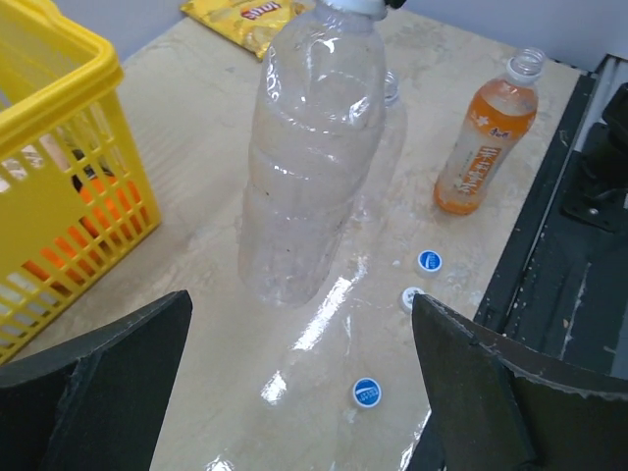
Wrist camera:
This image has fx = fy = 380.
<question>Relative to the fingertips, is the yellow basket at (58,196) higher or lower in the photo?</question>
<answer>Higher</answer>
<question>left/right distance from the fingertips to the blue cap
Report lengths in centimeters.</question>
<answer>Right by 5.7 centimeters</answer>
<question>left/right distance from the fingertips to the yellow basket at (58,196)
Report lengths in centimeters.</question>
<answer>Left by 22.6 centimeters</answer>
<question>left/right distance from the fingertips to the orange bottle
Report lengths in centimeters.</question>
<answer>Right by 18.4 centimeters</answer>
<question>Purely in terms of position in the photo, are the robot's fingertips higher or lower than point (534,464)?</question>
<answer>Higher</answer>
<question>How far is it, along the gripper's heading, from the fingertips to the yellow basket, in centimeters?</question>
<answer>~17.6 centimeters</answer>
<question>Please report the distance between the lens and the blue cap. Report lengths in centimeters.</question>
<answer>~38.7 centimeters</answer>
